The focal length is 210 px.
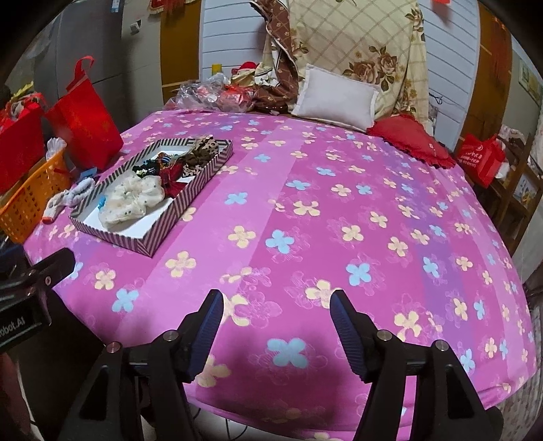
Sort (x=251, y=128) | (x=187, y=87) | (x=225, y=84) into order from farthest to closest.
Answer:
(x=225, y=84)
(x=187, y=87)
(x=251, y=128)

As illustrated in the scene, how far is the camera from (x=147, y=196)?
11.51 inches

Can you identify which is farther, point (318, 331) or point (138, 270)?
point (138, 270)

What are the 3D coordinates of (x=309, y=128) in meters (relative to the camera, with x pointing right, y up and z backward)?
(0.125, 0.398, -0.657)

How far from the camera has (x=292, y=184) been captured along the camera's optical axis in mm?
388

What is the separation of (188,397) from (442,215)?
0.573 m

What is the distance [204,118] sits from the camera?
0.708 m

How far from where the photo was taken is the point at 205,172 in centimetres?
35.2

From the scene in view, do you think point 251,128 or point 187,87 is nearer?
point 251,128

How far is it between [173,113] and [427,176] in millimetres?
1048

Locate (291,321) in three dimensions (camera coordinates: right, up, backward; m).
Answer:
(0.019, -0.086, -0.210)

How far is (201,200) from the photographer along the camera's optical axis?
1.107 feet

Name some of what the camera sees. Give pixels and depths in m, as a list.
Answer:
- white pillow (335, 98): 0.826 m
- red cushion (413, 140): 0.630 m
- plastic bag (207, 93): 0.861 m

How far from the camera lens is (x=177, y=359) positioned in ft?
0.202

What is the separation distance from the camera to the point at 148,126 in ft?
2.046

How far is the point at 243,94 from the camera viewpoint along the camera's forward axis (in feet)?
2.833

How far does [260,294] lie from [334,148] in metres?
0.491

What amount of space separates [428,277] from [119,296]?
437 mm
